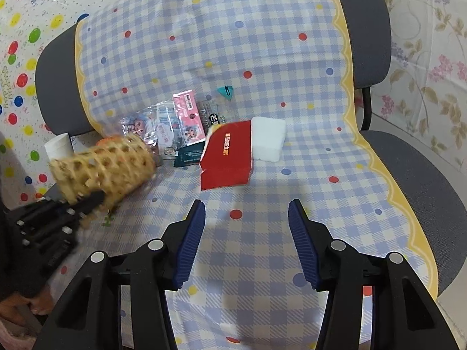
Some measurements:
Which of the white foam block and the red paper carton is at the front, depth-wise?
red paper carton
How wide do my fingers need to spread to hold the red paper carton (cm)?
7.6
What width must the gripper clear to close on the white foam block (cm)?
5.4
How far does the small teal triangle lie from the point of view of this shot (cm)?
38.2
